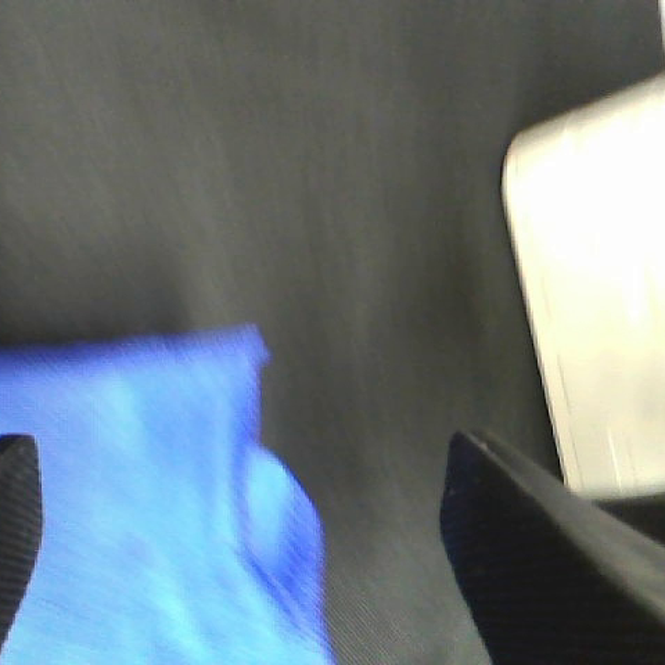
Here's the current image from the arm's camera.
Q1. Compute the depth of the towel at <122, 473> in camera coordinates. In inches, please. Digits only.
A1. 9.7

Q2. Which way is the towel at <122, 473> from the fingertips, left or right, and how far in inches? Digits only. Count left as positive.
A2. +1.6

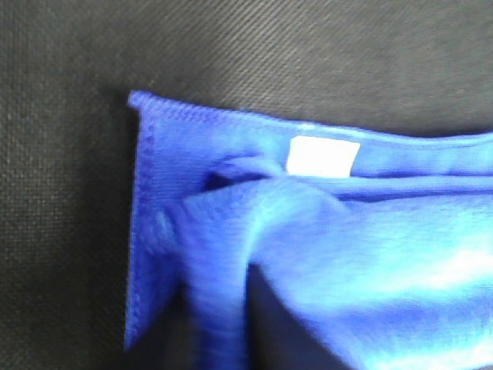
Q3. Compute the depth of the towel at <308, 248> in camera coordinates. In inches, please. Digits only.
A3. 5.5

Q4. Which way is the towel at <308, 248> from the fingertips, left or right, and how far in inches? Digits only. Positive means left.
A4. -1.1

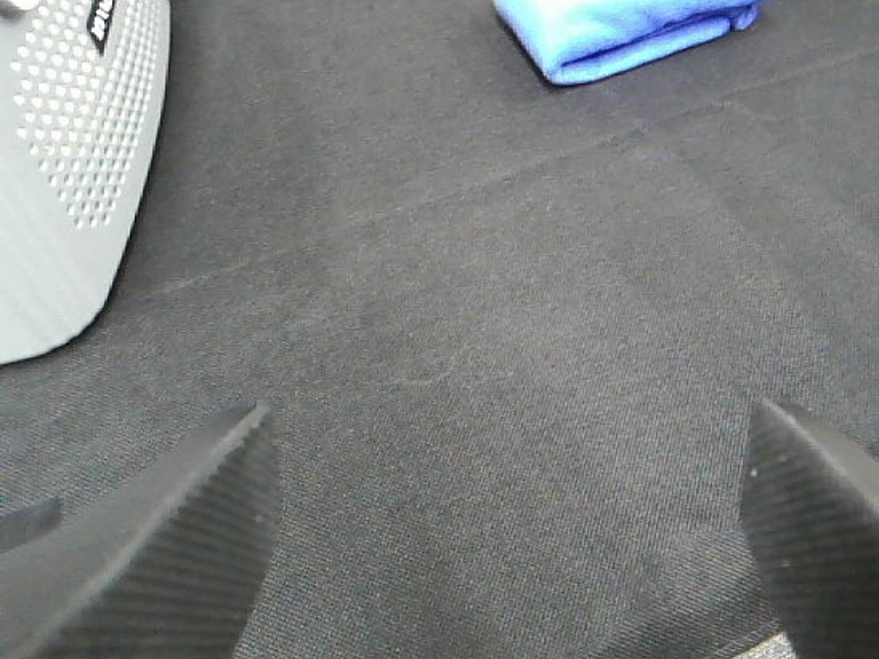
Q5. Compute the depth of the perforated grey plastic basket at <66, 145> in camera coordinates. In inches, please. Digits only.
A5. 15.2

Q6. Which way is the perforated grey plastic basket from the fingertips, left or right, and how far in inches? Digits only. Count left as positive.
A6. +8.3

